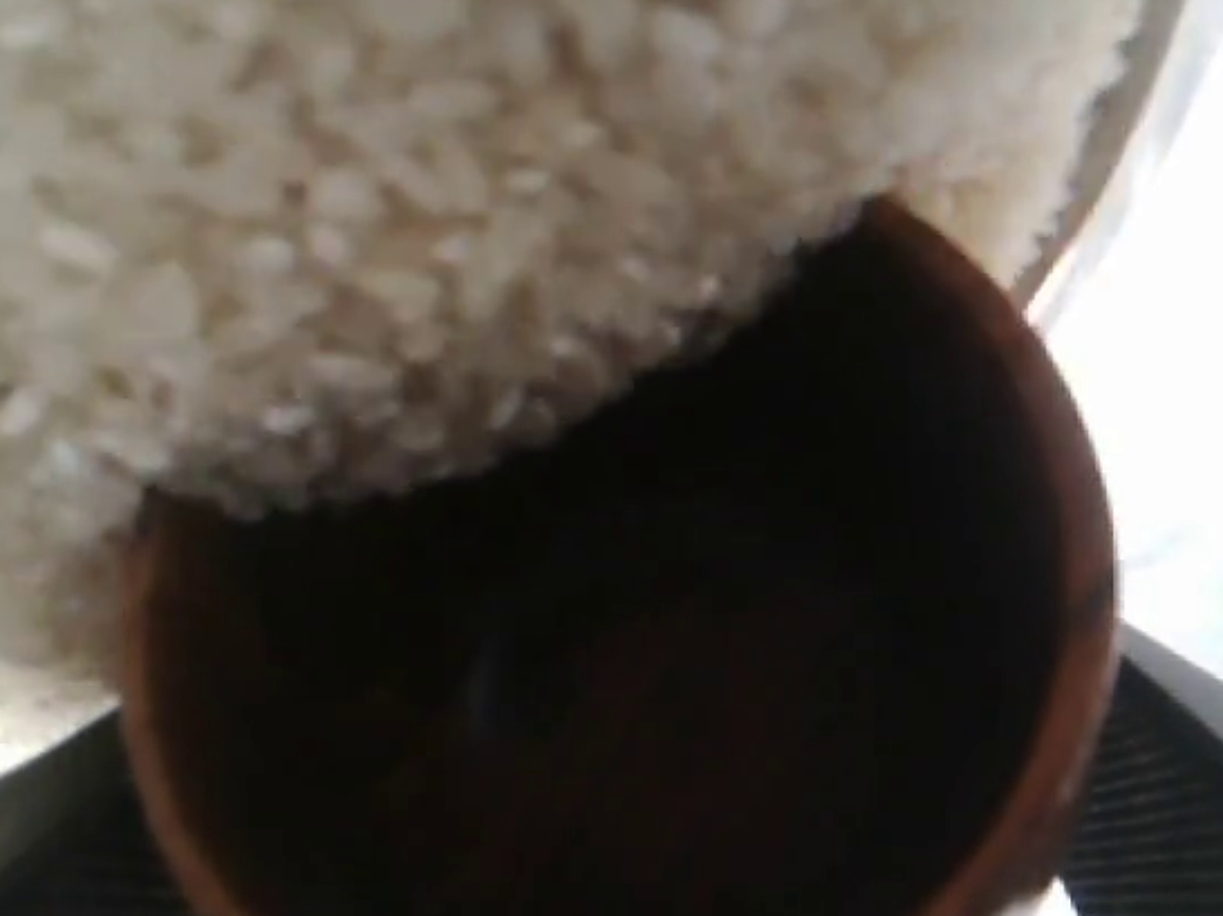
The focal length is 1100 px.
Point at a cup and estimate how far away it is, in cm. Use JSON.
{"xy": [691, 717], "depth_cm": 12.4}
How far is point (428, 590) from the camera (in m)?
0.121
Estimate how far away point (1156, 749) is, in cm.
9.2
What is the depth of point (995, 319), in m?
0.087
